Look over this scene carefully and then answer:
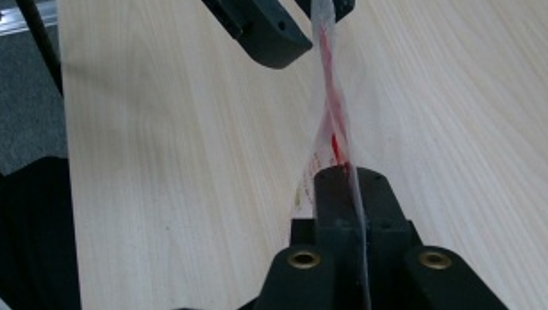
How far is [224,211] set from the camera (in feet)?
0.966

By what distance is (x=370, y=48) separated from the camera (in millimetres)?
346

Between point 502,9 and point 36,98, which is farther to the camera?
point 36,98

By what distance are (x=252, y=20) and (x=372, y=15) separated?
0.271 meters

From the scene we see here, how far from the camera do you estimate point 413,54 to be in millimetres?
340

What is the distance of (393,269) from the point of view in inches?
2.96

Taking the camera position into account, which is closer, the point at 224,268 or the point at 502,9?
the point at 224,268

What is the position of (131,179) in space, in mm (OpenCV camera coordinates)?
(-110, 19, 312)

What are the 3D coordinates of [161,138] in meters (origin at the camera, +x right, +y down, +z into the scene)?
(-0.090, -0.013, 0.325)

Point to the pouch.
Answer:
(329, 95)

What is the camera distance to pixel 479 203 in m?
0.278

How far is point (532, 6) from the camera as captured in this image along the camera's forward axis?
35.2 centimetres

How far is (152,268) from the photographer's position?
28.1 cm

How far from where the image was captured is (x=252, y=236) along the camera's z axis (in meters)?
0.285

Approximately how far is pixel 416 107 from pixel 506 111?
0.246ft

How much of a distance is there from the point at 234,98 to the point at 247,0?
214mm

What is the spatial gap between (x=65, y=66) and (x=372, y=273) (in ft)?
1.195

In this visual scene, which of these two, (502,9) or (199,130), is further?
(502,9)
